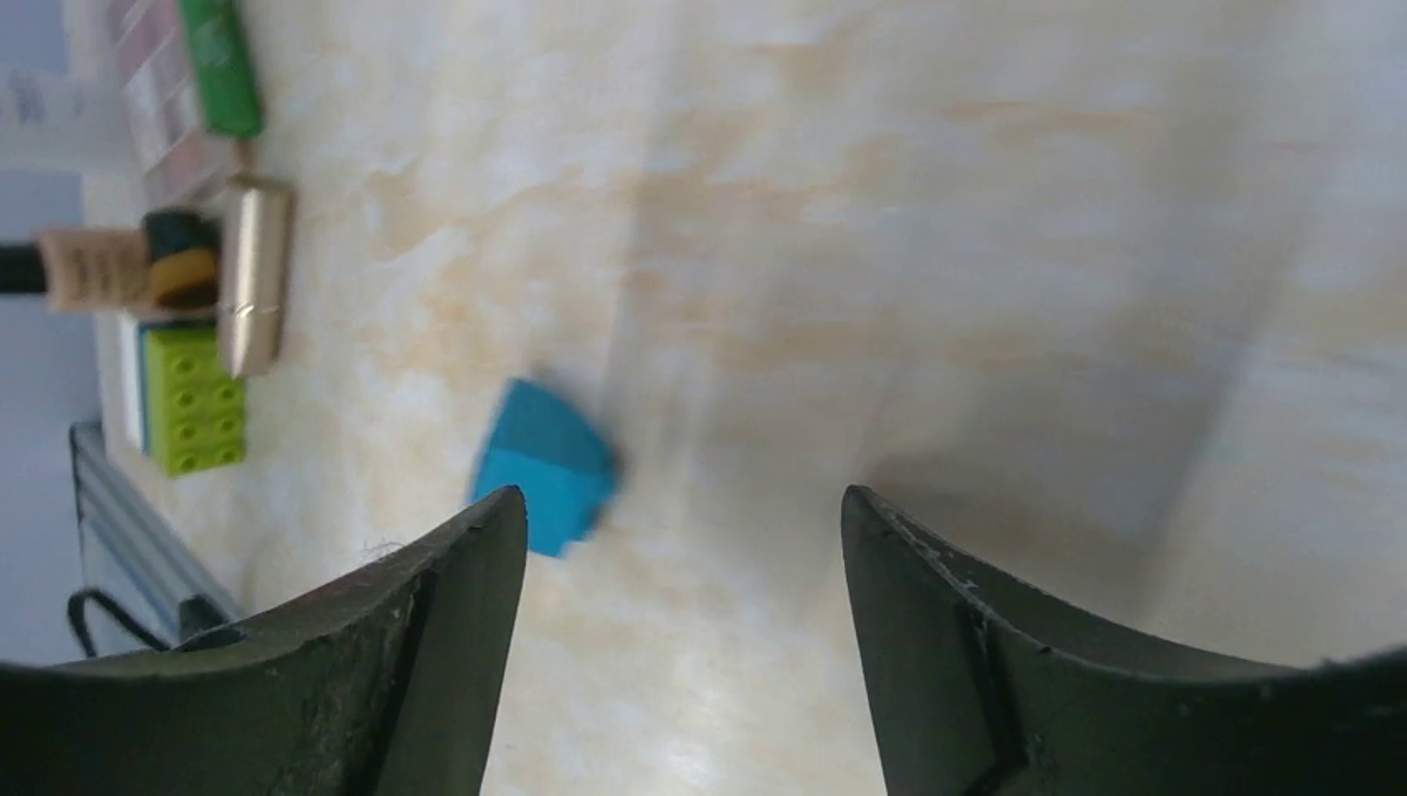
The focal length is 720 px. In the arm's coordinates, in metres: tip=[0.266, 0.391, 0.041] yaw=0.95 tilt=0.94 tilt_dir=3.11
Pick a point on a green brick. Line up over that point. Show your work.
Green brick: pixel (193, 393)
Where the gripper would land: (747, 480)
Offset right in the image ≈ -0.272 m
Offset up in the image ≈ 0.002 m
Image right, in the arm's axes = (cos(yaw), sin(yaw)) = (cos(0.95), sin(0.95)) = (0.582, 0.813)
Image up, in the arm's axes = (-sin(yaw), cos(yaw)) = (-0.813, 0.582)
Move = offset right × image right + offset up × image up = -0.272 × (0.582, 0.813) + 0.002 × (-0.813, 0.582) = (-0.160, -0.220) m
Goal = tip + move = (0.266, 0.391) + (-0.160, -0.220) = (0.106, 0.171) m
Length of the move = √((-0.160)² + (-0.220)²) = 0.272 m
Already lined up (within 0.02 m)? 0.272 ≥ 0.02, so no
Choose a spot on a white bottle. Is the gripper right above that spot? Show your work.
White bottle: pixel (65, 131)
Where the gripper would land: (747, 480)
Offset right in the image ≈ -0.349 m
Offset up in the image ≈ 0.119 m
Image right, in the arm's axes = (cos(yaw), sin(yaw)) = (cos(0.95), sin(0.95)) = (0.582, 0.813)
Image up, in the arm's axes = (-sin(yaw), cos(yaw)) = (-0.813, 0.582)
Move = offset right × image right + offset up × image up = -0.349 × (0.582, 0.813) + 0.119 × (-0.813, 0.582) = (-0.300, -0.214) m
Goal = tip + move = (0.266, 0.391) + (-0.300, -0.214) = (-0.034, 0.177) m
Length of the move = √((-0.300)² + (-0.214)²) = 0.369 m
Lined up (within 0.02 m)? 0.369 ≥ 0.02, so no
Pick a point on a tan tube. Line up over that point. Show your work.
Tan tube: pixel (261, 198)
Where the gripper would land: (747, 480)
Offset right in the image ≈ -0.202 m
Offset up in the image ≈ 0.079 m
Image right, in the arm's axes = (cos(yaw), sin(yaw)) = (cos(0.95), sin(0.95)) = (0.582, 0.813)
Image up, in the arm's axes = (-sin(yaw), cos(yaw)) = (-0.813, 0.582)
Move = offset right × image right + offset up × image up = -0.202 × (0.582, 0.813) + 0.079 × (-0.813, 0.582) = (-0.182, -0.118) m
Goal = tip + move = (0.266, 0.391) + (-0.182, -0.118) = (0.084, 0.273) m
Length of the move = √((-0.182)² + (-0.118)²) = 0.217 m
Already lined up (within 0.02 m)? 0.217 ≥ 0.02, so no
